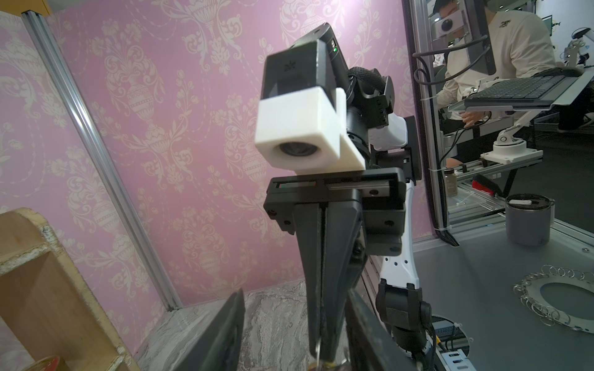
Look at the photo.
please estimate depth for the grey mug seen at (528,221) About 21.3 inches from the camera.
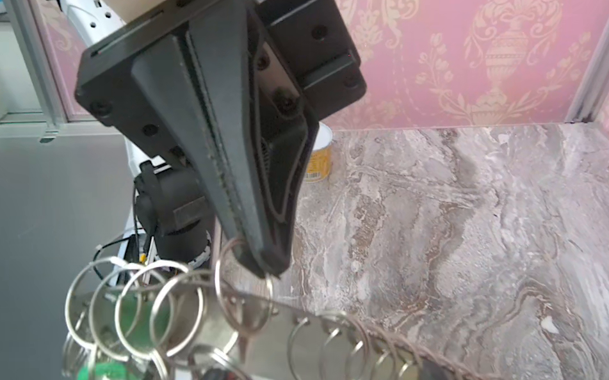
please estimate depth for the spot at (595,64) About 31.5 inches from the camera.
